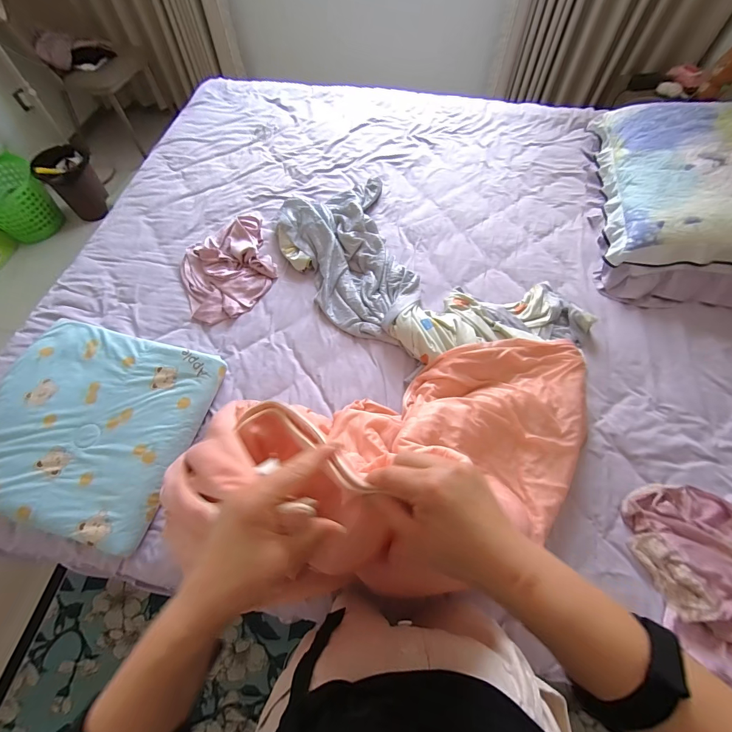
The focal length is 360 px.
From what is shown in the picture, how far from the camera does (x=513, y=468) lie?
0.791 meters

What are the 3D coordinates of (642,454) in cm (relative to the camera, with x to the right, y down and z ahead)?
(66.4, 21.2, 87.1)

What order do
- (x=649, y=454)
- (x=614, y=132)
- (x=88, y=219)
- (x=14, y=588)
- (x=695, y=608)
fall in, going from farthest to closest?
(x=88, y=219), (x=14, y=588), (x=614, y=132), (x=649, y=454), (x=695, y=608)

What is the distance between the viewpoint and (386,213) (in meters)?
1.276

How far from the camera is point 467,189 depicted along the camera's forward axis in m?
1.335

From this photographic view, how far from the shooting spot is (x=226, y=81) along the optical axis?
172.7cm

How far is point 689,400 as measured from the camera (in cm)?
92.7

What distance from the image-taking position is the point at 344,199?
3.988 feet

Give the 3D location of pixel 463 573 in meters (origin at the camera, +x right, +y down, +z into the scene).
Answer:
(0.074, 0.156, 0.274)

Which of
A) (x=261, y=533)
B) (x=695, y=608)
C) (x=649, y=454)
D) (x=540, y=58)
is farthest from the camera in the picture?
(x=540, y=58)

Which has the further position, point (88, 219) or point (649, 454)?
point (88, 219)

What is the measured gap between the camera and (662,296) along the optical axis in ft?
3.511

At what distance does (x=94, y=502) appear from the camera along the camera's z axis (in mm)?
749

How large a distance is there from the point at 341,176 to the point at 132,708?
147.1cm

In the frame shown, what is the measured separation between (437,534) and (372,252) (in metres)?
0.974

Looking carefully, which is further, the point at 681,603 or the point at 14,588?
the point at 14,588

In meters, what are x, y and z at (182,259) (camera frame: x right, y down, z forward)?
(-0.595, -0.343, 1.173)

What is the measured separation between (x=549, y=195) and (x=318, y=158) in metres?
0.884

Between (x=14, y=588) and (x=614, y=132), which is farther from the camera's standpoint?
(x=14, y=588)

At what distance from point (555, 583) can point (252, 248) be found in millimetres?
1139

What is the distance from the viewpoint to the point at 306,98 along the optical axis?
63.78 inches

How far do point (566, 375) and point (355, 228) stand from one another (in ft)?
2.427

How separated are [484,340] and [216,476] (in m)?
0.711
